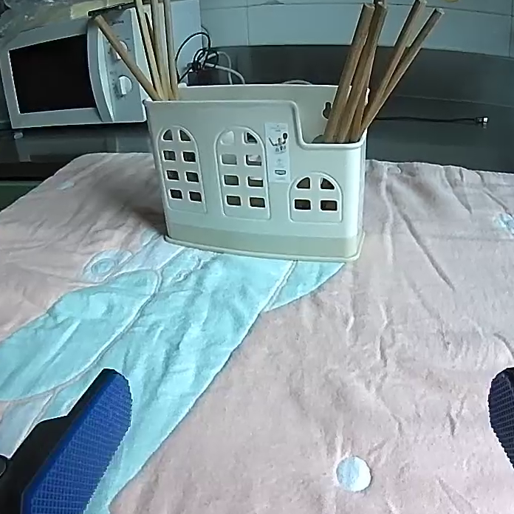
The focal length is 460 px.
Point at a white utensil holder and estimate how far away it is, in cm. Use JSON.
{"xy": [248, 182], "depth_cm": 38.0}
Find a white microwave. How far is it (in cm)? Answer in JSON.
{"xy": [59, 72], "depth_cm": 84.3}
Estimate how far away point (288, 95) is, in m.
0.393
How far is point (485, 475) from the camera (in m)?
0.214
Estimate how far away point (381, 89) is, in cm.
32.5
